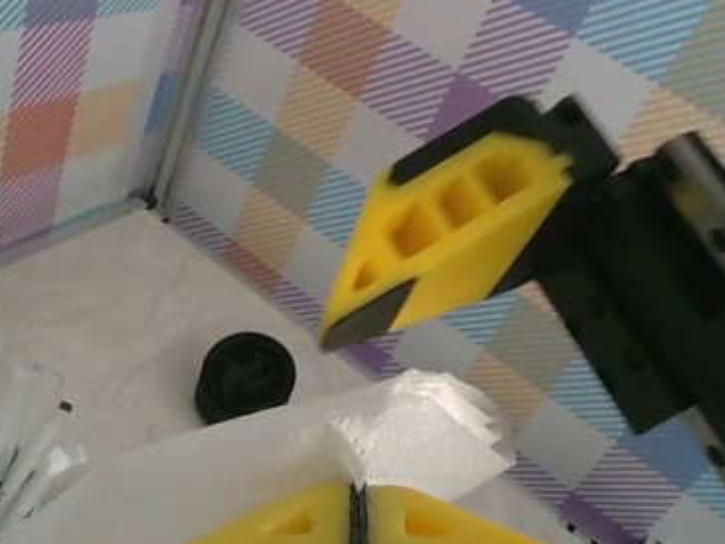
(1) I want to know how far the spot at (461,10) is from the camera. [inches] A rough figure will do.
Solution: I'd estimate 31 in.
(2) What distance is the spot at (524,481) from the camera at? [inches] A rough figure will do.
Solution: I'd estimate 37 in.
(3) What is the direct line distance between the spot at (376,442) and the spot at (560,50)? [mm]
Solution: That's roughly 686 mm.
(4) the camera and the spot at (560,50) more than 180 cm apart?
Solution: no
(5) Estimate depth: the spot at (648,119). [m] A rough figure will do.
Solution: Depth: 0.73 m.
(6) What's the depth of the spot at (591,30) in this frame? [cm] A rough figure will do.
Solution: About 72 cm from the camera.
